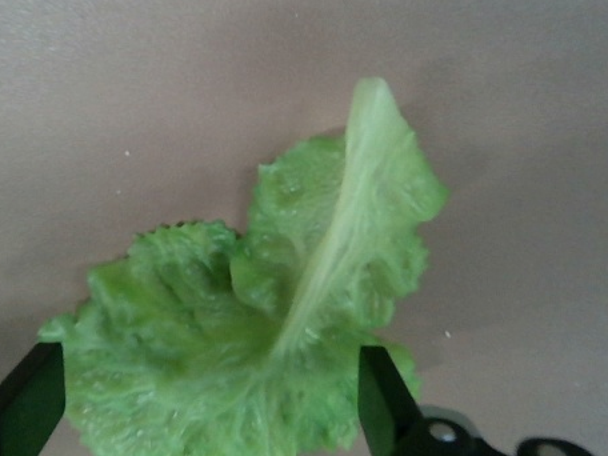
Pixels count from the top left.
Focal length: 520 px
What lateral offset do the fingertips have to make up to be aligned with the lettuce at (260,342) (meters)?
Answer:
right: 0.014 m
